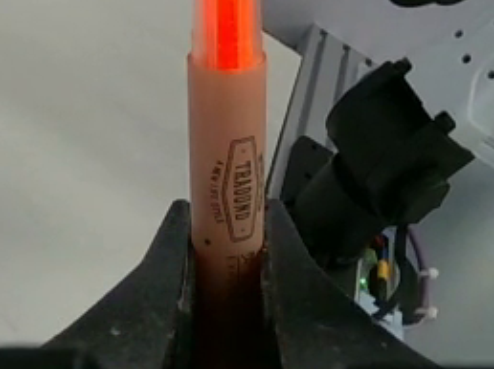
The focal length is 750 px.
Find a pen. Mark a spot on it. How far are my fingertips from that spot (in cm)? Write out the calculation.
Where the fingertips would meet: at (228, 216), depth ~ 14.9 cm
Pen: at (228, 71), depth ~ 9.9 cm
Ahead = object depth - fingertip depth = 9.9 - 14.9 = -5.0 cm
Right of the fingertips ~ 0.1 cm
Down from the fingertips ~ -2.5 cm
Straight-line distance = sqrt(ahead**2 + right**2 + down**2) = sqrt((-5.0)**2 + 0.1**2 + (-2.5)**2) = 5.6 cm
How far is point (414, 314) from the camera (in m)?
0.562
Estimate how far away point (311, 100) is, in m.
0.703
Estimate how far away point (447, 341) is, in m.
0.570
